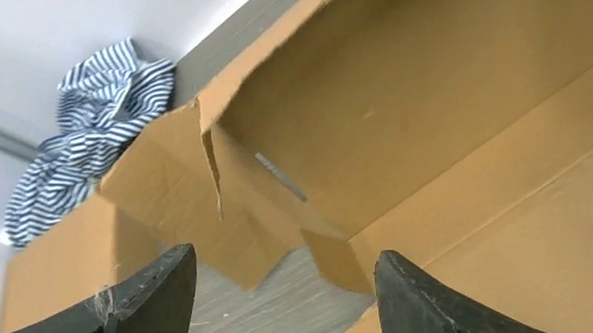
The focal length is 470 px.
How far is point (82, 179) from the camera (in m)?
0.664
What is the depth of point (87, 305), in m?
0.097
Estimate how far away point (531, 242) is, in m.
0.322
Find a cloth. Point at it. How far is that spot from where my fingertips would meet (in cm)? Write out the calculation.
Where the fingertips would meet: pixel (280, 253), depth ~ 14.9 cm
Cloth: pixel (114, 91), depth ~ 63.6 cm
Ahead = object depth - fingertip depth = 63.6 - 14.9 = 48.7 cm
Right of the fingertips ~ -23.6 cm
Down from the fingertips ~ -16.6 cm
Total distance = sqrt(ahead**2 + right**2 + down**2) = sqrt(48.7**2 + (-23.6)**2 + (-16.6)**2) = 56.6 cm
